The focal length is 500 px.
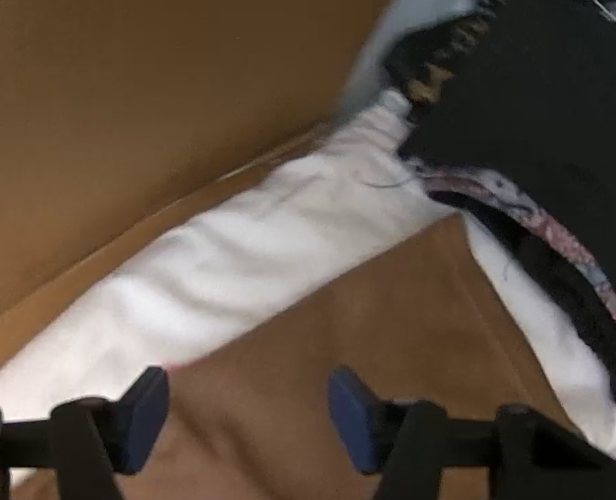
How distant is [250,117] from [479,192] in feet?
0.418

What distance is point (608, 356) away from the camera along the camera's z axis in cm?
25.9

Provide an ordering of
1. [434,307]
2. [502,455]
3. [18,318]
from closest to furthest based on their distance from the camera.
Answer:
1. [502,455]
2. [18,318]
3. [434,307]

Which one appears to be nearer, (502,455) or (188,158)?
(502,455)

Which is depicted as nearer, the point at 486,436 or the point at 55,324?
the point at 486,436

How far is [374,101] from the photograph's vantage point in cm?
34.9

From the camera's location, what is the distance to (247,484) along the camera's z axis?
208mm

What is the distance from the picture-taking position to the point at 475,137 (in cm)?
26.8

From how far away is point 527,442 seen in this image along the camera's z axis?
3.12 inches

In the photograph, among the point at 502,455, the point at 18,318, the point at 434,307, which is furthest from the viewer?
the point at 434,307

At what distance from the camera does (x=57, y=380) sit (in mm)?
212

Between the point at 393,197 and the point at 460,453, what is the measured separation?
0.721 ft

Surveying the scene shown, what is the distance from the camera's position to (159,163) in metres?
0.227

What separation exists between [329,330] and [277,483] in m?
0.081

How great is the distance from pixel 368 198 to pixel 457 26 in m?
0.160

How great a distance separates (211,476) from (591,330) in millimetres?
229

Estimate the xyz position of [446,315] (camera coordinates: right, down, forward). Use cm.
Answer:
(7.8, 3.6, 27.1)

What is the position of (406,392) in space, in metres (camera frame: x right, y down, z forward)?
(0.052, 0.073, 0.247)

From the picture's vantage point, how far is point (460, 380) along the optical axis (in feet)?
0.842

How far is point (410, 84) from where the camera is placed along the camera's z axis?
0.316 meters

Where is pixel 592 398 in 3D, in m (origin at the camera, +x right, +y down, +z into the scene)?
(0.187, 0.094, 0.275)

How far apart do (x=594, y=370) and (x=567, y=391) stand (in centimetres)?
3.0

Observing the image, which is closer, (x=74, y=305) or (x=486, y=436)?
(x=486, y=436)
